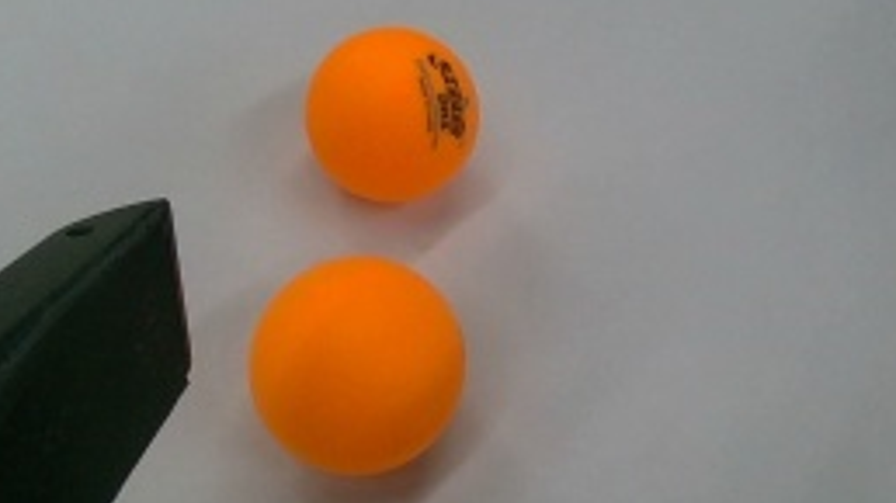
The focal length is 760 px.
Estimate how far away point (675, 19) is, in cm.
23.9
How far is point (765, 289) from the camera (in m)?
0.189
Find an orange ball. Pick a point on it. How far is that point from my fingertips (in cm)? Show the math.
Where the fingertips would meet: at (540, 265), depth ≈ 11.4 cm
Orange ball: at (355, 345), depth ≈ 12.9 cm
Forward = object depth − fingertip depth = 12.9 − 11.4 = 1.5 cm
Right of the fingertips ≈ -3.0 cm
Down from the fingertips ≈ 1.5 cm
Total distance = √(forward² + right² + down²) = √(1.5² + (-3.0)² + 1.5²) = 3.7 cm
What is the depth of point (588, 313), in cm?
17.8
